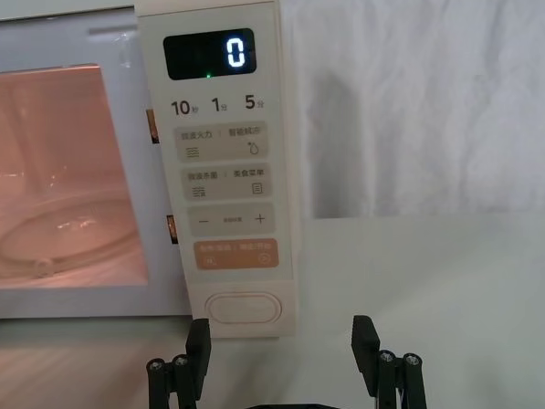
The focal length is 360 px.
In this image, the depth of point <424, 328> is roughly 297 millimeters.
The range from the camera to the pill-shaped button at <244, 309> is 269 millimeters.
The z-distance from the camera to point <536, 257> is 384 millimeters.
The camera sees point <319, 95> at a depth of 532 millimeters.
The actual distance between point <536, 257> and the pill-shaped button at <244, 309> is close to 323 millimeters.
